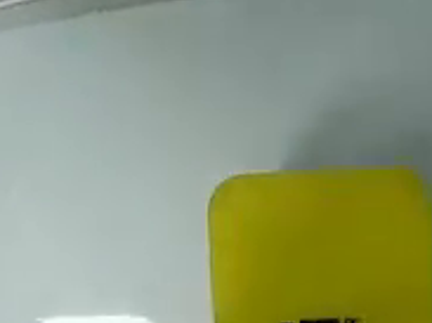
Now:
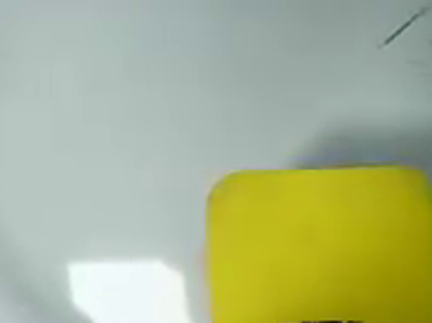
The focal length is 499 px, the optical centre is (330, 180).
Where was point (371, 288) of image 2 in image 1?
moved
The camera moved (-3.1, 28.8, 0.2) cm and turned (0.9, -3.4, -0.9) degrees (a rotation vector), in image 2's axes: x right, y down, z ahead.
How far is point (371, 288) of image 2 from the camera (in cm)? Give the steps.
Same point in image 1: it moved, so can't triangulate
Depth by eye ≈ 9.4 cm
